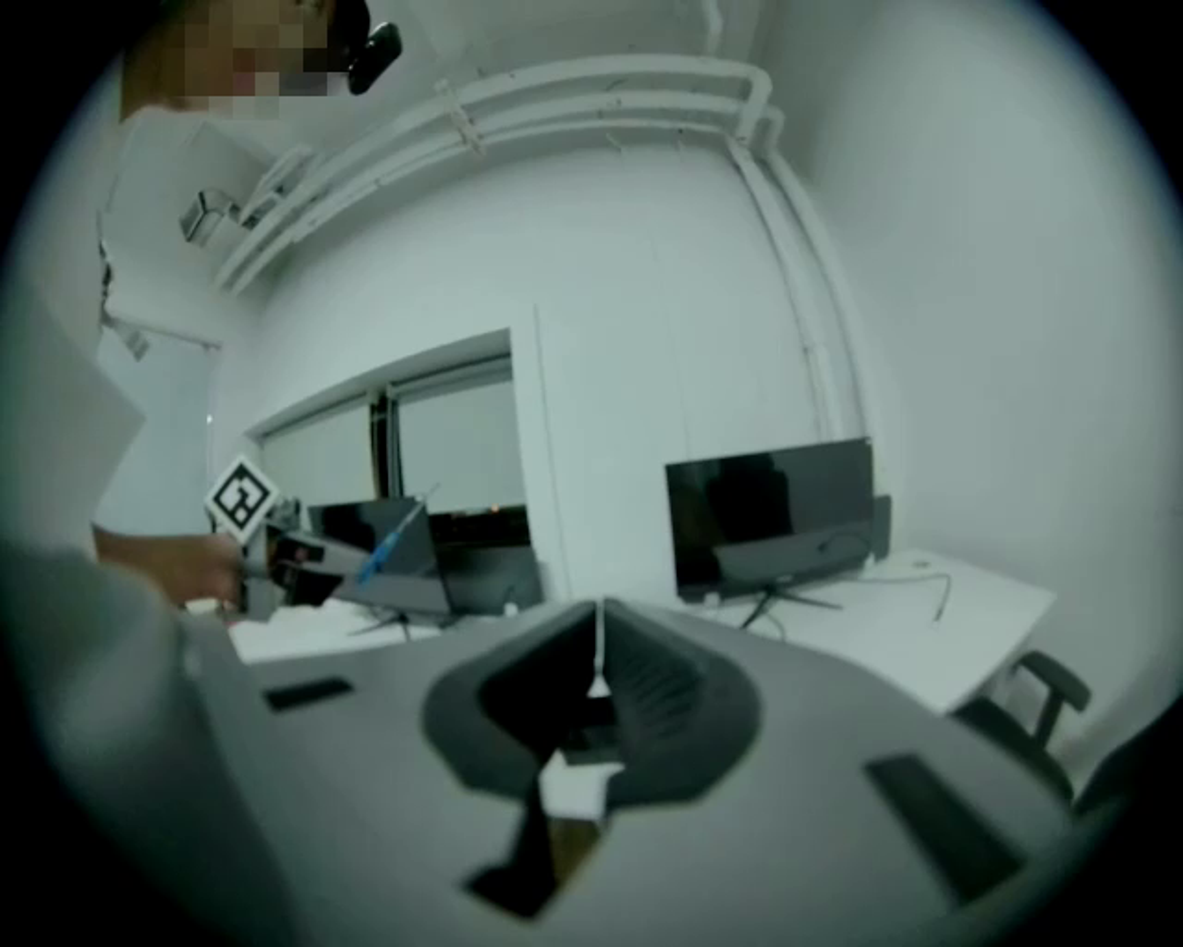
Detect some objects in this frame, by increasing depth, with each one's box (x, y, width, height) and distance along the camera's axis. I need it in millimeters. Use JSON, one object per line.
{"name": "black computer monitor", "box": [667, 440, 207, 161], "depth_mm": 657}
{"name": "black computer monitor", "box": [309, 498, 144, 122], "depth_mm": 687}

